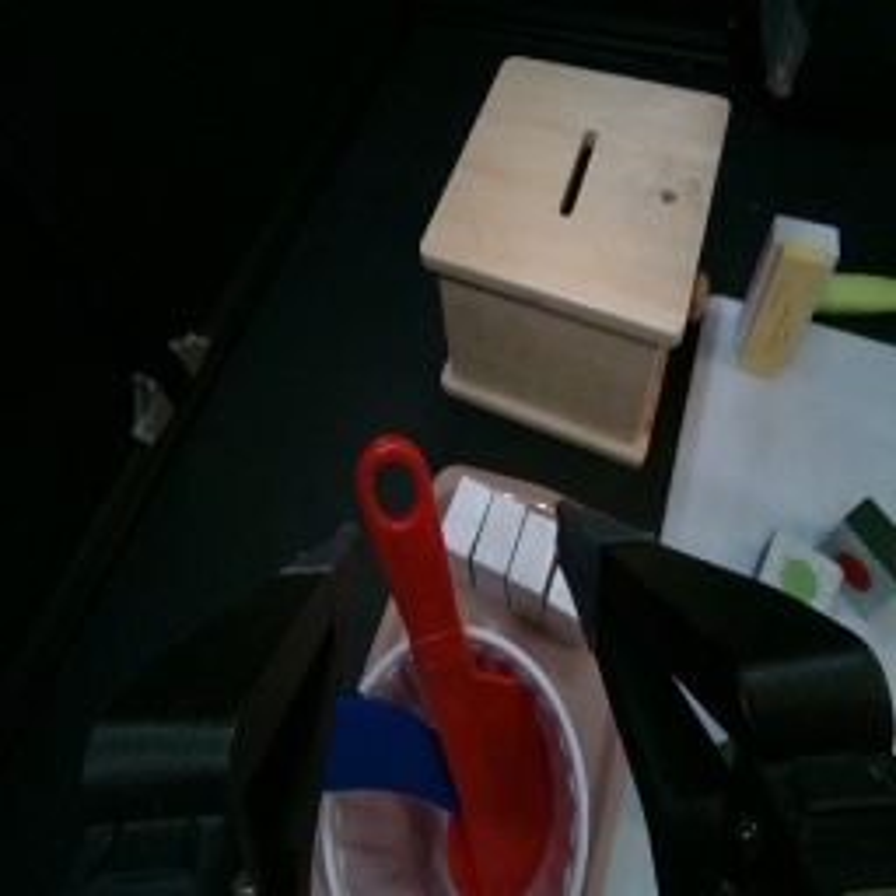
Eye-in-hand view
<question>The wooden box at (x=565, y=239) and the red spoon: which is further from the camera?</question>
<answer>wooden box</answer>
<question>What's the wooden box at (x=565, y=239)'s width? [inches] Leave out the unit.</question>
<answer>5</answer>
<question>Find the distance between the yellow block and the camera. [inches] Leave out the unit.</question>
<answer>12</answer>
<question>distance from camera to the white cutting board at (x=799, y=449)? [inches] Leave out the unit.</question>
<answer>13</answer>
